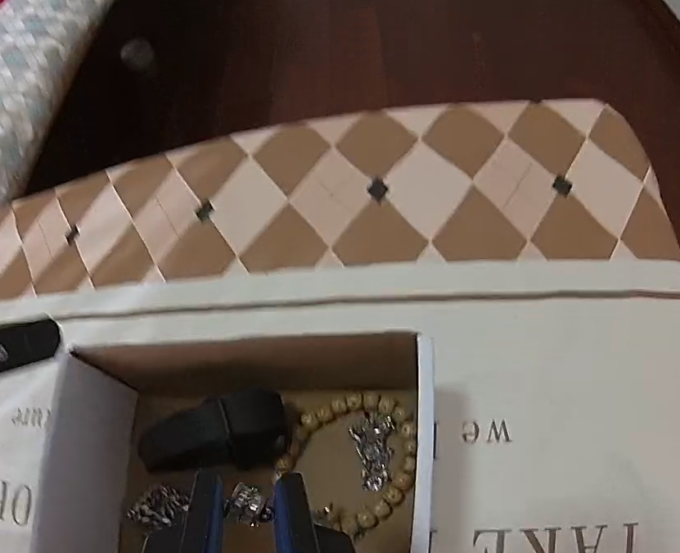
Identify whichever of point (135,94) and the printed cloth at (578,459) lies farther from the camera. point (135,94)
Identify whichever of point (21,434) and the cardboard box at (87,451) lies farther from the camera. point (21,434)
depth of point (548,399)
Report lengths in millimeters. about 244 millimeters
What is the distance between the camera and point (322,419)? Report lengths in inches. about 10.0 inches
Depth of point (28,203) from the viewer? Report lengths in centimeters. about 39.9 centimeters
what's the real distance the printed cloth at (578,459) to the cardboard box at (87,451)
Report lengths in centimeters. about 25.8 centimeters
